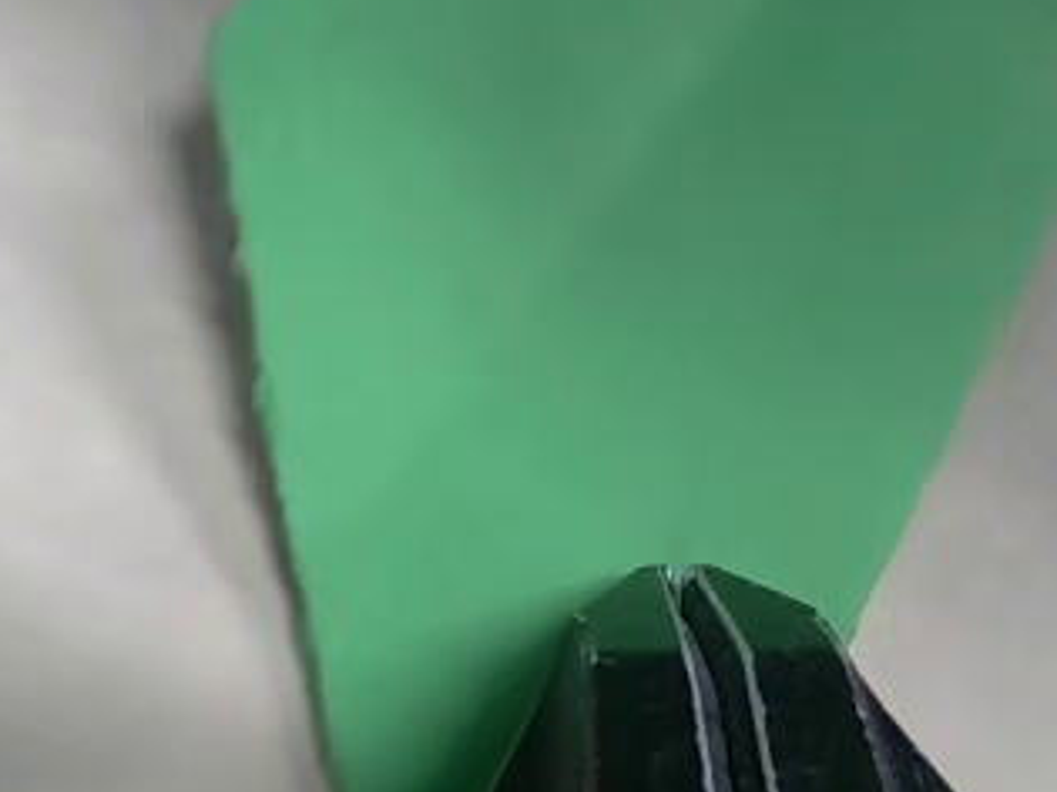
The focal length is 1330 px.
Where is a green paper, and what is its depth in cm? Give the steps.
Position in the image: (659, 159)
Endpoints: (237, 205), (877, 574)
Apparent size = sqrt((877 - 237)^2 + (574 - 205)^2) = 739 px
Real size: about 6.0 cm
Depth = focal length * real size / apparent size = 1330 * 6.0 / 739 = 10.8 cm
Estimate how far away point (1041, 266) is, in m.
0.130
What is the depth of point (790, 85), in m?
0.129
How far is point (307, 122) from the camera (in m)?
0.111
